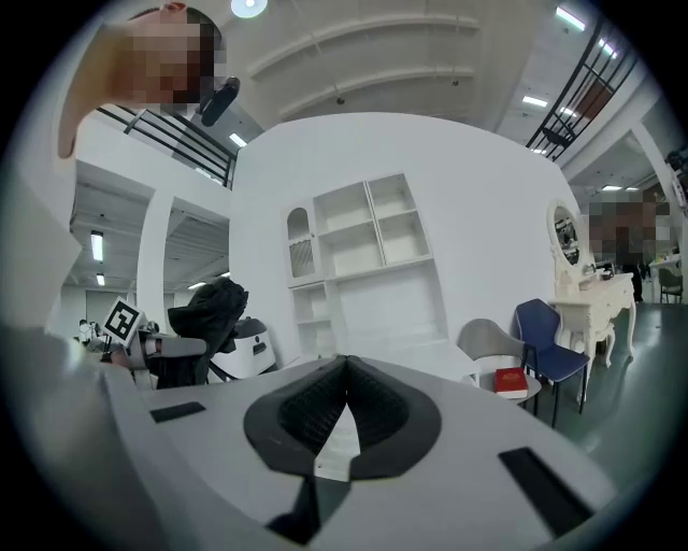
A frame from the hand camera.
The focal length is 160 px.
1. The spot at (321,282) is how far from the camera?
~42.0 inches.
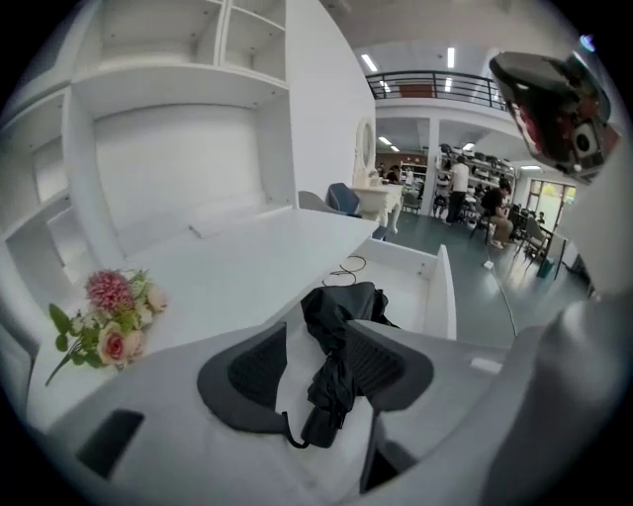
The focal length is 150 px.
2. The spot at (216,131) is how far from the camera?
~18.0 inches.
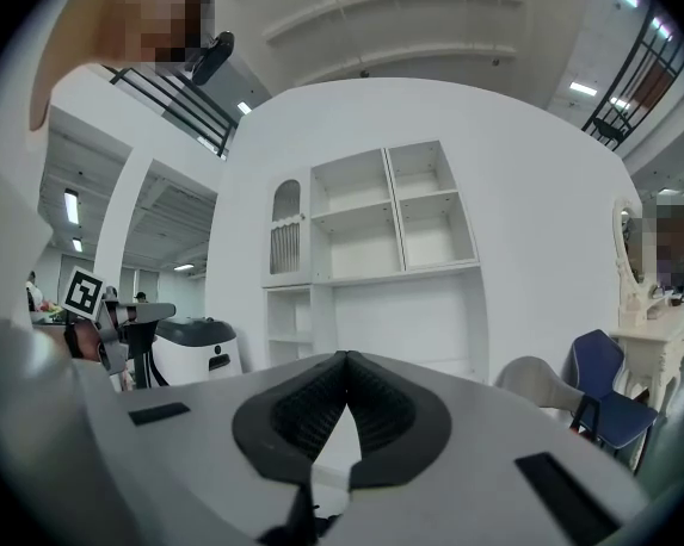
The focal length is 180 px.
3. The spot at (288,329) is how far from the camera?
~40.2 inches.
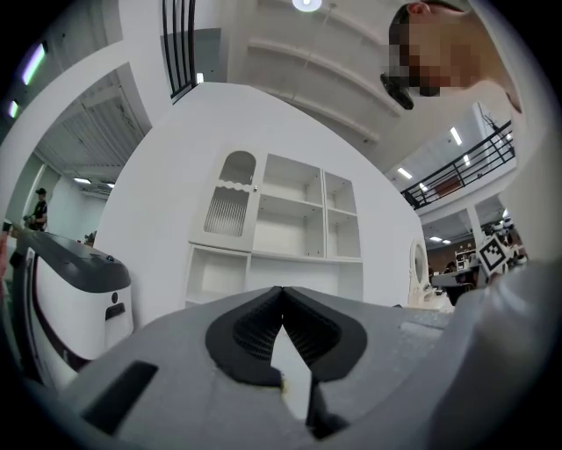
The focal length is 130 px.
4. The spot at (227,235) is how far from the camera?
~23.5 inches.
